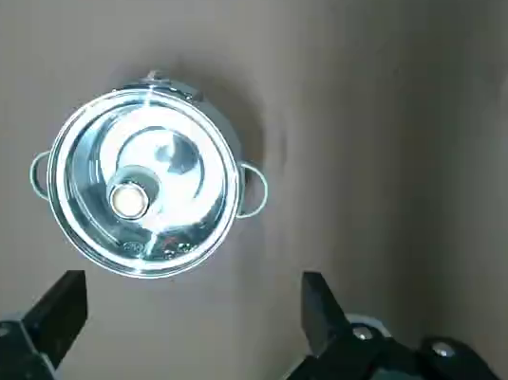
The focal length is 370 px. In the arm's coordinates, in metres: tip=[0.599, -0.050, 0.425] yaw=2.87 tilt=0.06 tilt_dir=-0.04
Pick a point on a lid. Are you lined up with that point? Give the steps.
Lid: pixel (143, 185)
Spot straight below the gripper: (229, 164)
Offset right in the picture ≈ -0.094 m
Offset up in the picture ≈ -0.017 m
Picture right, in the arm's axes = (cos(yaw), sin(yaw)) = (cos(2.87), sin(2.87)) = (-0.963, 0.268)
Picture up, in the arm's axes = (-sin(yaw), cos(yaw)) = (-0.268, -0.963)
Move = offset right × picture right + offset up × picture up = -0.094 × (-0.963, 0.268) + (-0.017) × (-0.268, -0.963) = (0.095, -0.009) m
Goal = tip + move = (0.599, -0.050) + (0.095, -0.009) = (0.694, -0.059) m
Length of the move = √(0.095² + (-0.009)²) = 0.095 m
Lined up (within 0.02 m)? 0.095 ≥ 0.02, so no
